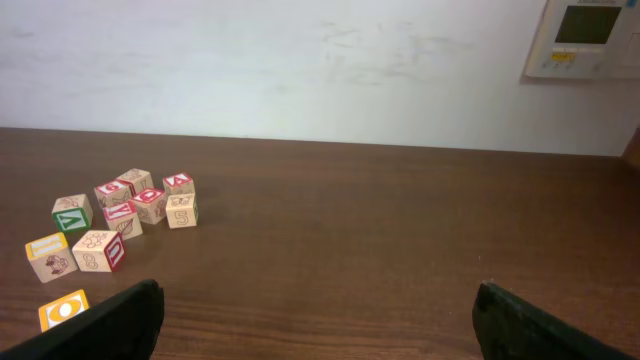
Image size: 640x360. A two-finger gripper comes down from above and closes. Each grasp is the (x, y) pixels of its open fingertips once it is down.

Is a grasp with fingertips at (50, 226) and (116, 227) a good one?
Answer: No

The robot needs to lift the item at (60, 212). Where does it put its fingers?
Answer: [[50, 223], [102, 214]]

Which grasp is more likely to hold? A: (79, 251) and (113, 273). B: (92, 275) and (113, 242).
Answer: B

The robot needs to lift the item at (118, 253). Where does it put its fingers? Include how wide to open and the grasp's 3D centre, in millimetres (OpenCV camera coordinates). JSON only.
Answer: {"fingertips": [[95, 279], [125, 239]], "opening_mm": 60, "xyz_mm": [-215, 83, 338]}

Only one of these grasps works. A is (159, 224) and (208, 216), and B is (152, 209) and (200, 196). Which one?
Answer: A

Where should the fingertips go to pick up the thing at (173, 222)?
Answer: [[156, 225], [209, 210]]

